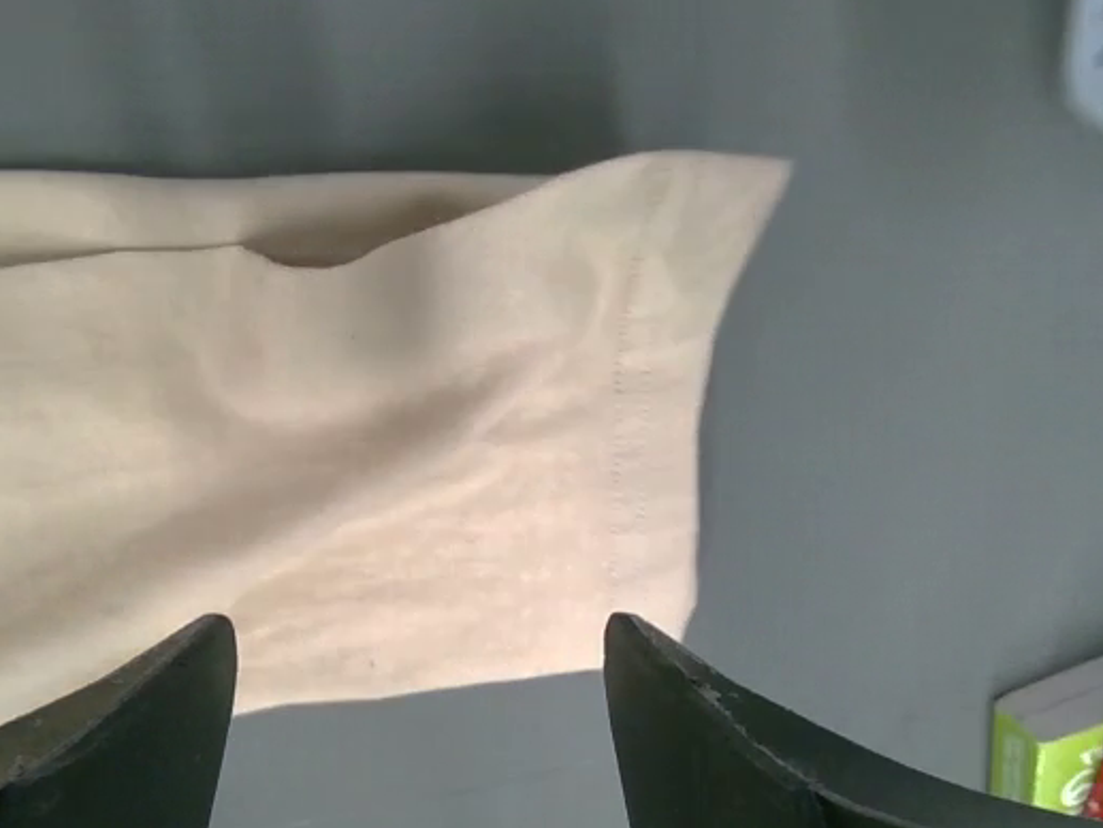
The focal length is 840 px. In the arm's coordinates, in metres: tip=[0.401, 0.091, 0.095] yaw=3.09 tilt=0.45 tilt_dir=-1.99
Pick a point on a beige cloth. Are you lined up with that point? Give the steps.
Beige cloth: pixel (365, 415)
Going straight down, the gripper lands at: (370, 459)
Offset right in the picture ≈ -0.001 m
Offset up in the picture ≈ 0.013 m
Picture right, in the arm's axes = (cos(yaw), sin(yaw)) = (cos(3.09), sin(3.09)) = (-0.999, 0.052)
Picture up, in the arm's axes = (-sin(yaw), cos(yaw)) = (-0.052, -0.999)
Move = offset right * picture right + offset up * picture up = -0.001 * (-0.999, 0.052) + 0.013 * (-0.052, -0.999) = (0.000, -0.013) m
New position = tip + move = (0.401, 0.091) + (0.000, -0.013) = (0.401, 0.078) m
Distance to move = sqrt(0.000^2 + (-0.013)^2) = 0.013 m
Lined up (within 0.02 m)? 0.013 < 0.02, so yes
